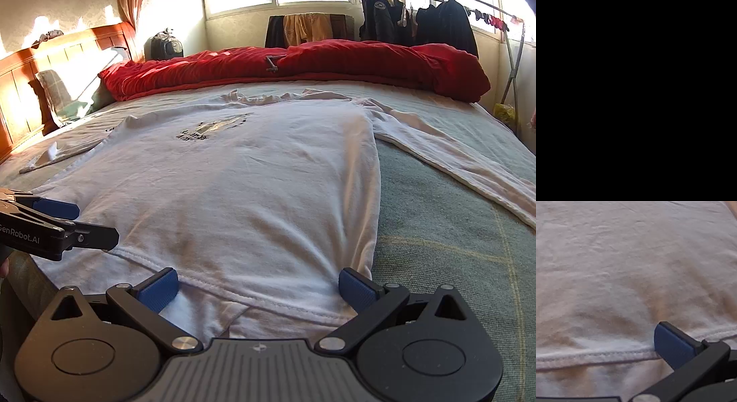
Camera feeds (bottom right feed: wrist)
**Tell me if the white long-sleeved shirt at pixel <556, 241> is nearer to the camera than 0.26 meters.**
Yep.

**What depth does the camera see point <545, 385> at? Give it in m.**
About 0.127 meters.

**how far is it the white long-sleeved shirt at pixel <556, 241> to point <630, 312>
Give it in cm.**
About 7.8 centimeters.

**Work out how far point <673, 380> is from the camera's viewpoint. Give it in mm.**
About 78 millimeters.

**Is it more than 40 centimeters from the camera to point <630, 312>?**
Nope.

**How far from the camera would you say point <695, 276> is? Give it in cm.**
About 20.2 centimeters.

